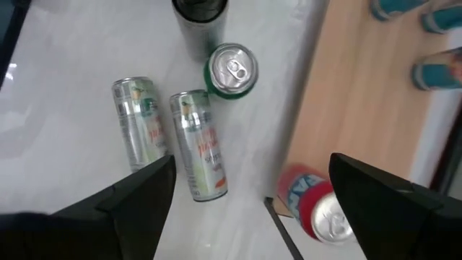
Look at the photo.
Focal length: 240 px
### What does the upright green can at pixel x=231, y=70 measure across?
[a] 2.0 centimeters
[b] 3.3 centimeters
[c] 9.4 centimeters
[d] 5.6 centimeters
d

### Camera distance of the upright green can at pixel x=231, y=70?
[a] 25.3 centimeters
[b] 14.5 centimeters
a

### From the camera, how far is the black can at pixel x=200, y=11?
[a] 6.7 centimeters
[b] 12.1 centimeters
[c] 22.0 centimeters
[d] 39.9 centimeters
c

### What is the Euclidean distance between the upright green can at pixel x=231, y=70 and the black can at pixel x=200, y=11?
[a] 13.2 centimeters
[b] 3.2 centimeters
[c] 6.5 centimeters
c

